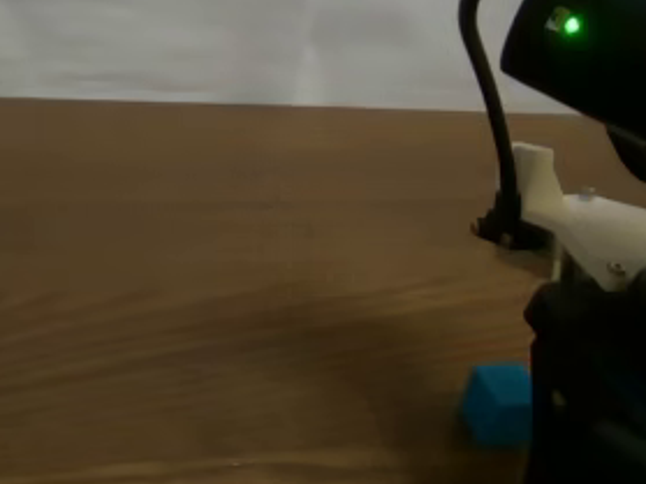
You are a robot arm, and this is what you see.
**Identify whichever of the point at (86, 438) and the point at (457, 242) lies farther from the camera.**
It's the point at (457, 242).

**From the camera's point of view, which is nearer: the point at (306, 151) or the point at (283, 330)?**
Looks like the point at (283, 330).

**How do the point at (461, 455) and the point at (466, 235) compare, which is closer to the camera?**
the point at (461, 455)

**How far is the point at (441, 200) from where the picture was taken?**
Approximately 58.2 cm.

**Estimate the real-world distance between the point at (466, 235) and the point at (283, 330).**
Around 18.8 cm.

